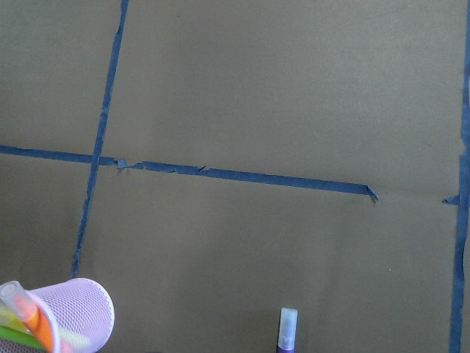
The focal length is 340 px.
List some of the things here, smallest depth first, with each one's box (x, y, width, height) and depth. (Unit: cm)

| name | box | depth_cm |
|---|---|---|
| orange marker | [0, 281, 53, 72] | 27.6 |
| green marker | [0, 326, 45, 25] | 28.3 |
| white mesh pen holder | [0, 278, 115, 75] | 32.3 |
| purple marker | [276, 308, 21, 45] | 33.2 |

